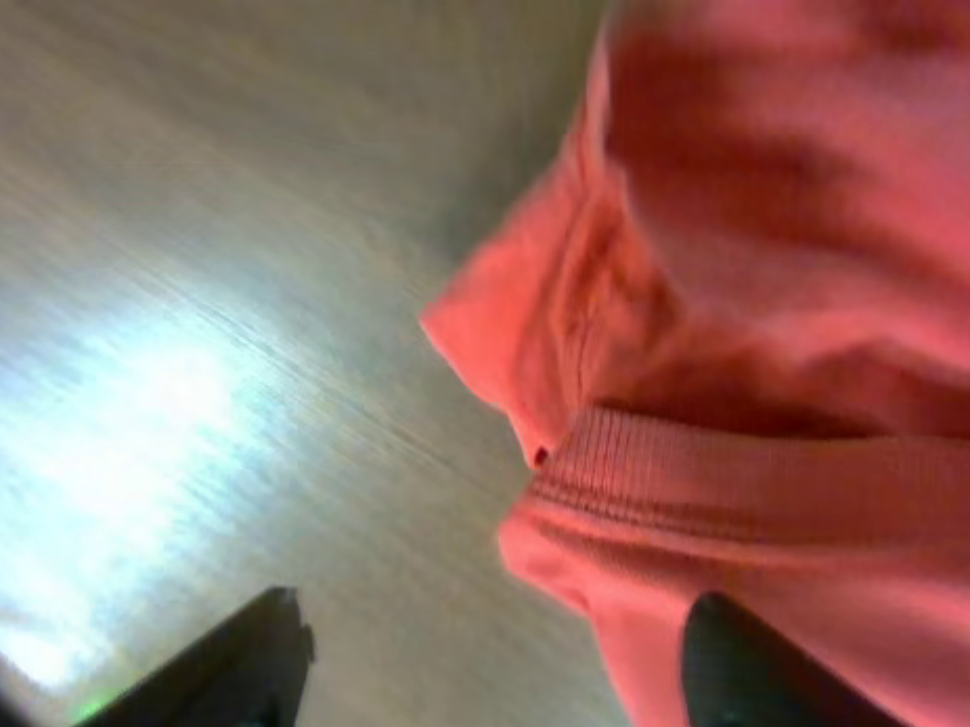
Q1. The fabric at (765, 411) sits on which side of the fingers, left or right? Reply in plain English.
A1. Right, no doubt.

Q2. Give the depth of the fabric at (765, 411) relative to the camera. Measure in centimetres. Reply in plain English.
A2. Estimated at 17.8 cm.

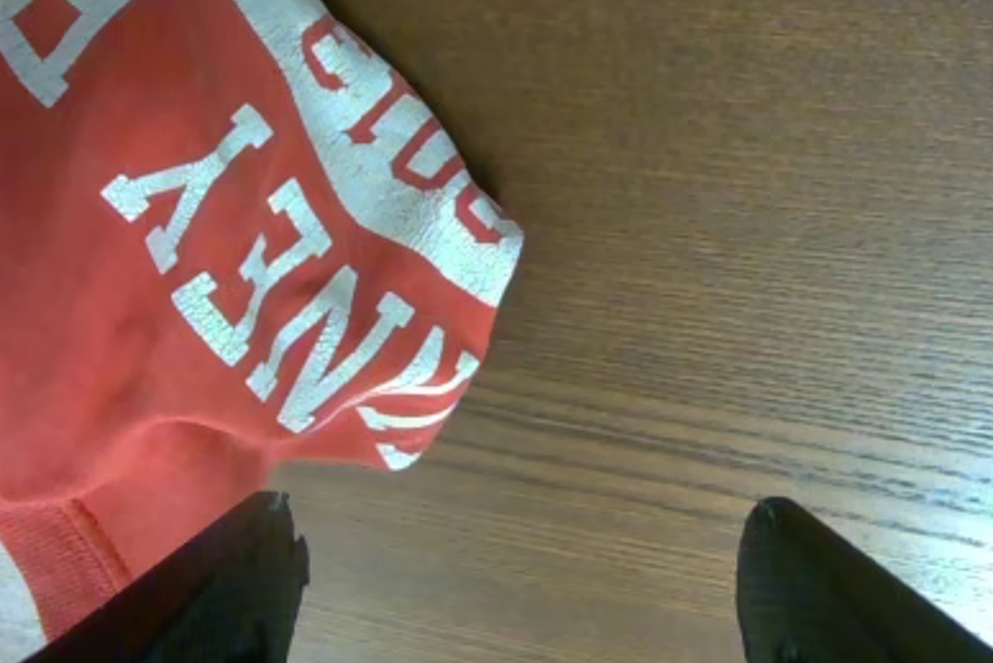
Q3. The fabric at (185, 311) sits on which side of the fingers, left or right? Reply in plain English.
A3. Left, no doubt.

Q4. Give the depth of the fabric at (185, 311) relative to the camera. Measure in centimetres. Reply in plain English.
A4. Estimated at 16.9 cm.

